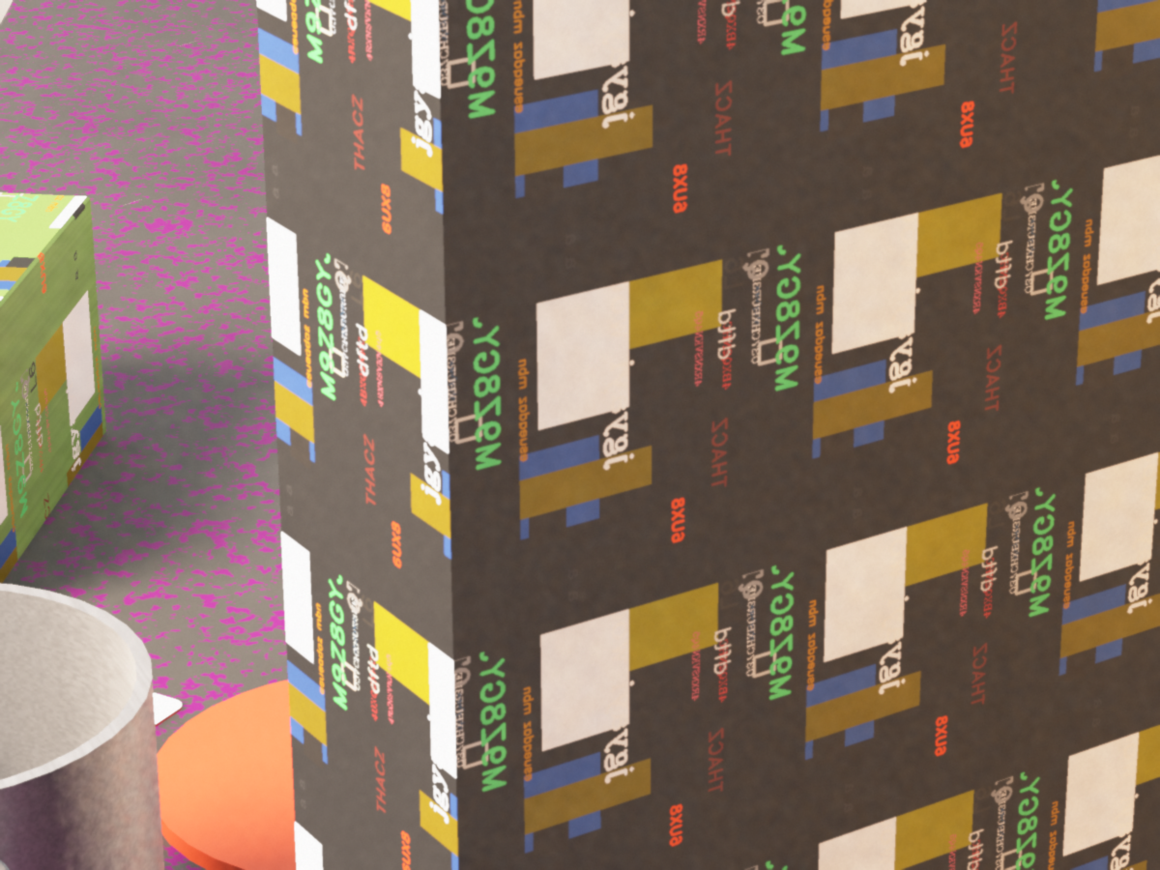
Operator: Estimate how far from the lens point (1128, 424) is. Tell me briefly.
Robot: Point (1128, 424) sits about 55.8 cm away.
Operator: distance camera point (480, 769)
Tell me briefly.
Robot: The depth is 50.6 cm.
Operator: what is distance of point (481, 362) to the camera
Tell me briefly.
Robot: It's about 48.0 cm away.
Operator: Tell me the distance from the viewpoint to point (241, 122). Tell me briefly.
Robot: 122.9 cm, roughly.
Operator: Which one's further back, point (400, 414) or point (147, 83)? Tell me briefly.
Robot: Point (147, 83) is farther.
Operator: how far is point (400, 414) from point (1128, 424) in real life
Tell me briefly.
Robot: The distance is about 13.5 cm.
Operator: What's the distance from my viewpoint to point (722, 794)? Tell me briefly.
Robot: That's 53.6 cm.
